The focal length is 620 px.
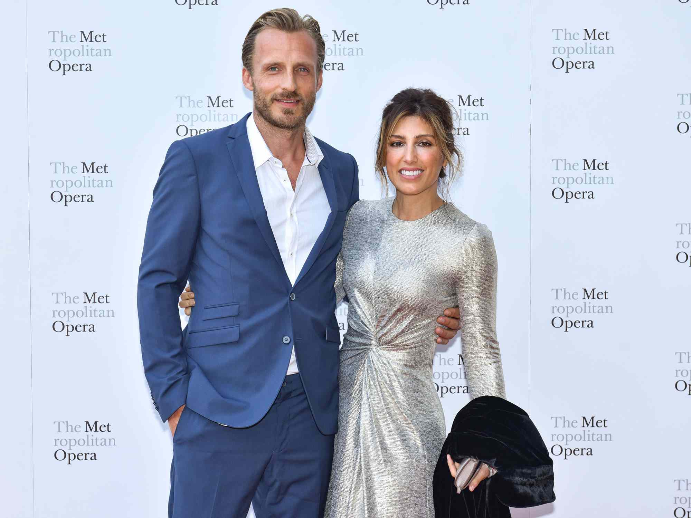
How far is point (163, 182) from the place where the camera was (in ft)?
5.78

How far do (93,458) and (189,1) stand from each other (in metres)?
2.34

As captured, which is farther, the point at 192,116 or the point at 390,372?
the point at 192,116

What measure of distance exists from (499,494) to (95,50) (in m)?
2.73

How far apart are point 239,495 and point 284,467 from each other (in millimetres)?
148

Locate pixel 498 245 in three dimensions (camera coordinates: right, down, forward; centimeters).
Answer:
(78, -7, 316)

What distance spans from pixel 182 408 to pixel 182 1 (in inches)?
84.3

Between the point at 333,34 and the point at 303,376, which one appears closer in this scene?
the point at 303,376

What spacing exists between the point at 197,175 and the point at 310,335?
0.57 meters

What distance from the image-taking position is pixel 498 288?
10.4 ft

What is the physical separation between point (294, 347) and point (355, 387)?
25cm

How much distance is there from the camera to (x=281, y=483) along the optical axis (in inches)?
72.1

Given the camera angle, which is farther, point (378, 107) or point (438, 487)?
point (378, 107)

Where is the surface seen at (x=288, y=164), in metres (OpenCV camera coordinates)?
(-0.18, -0.30, 1.93)

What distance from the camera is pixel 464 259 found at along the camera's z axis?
1.80 m

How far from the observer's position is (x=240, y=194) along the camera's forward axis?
1.78 m

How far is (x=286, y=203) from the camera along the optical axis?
1868mm

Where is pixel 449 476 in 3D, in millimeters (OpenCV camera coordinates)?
(291, 609, 1736)

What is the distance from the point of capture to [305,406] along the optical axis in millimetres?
1833

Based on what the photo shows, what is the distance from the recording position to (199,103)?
3.10 metres

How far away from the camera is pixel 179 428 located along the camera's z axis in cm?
178
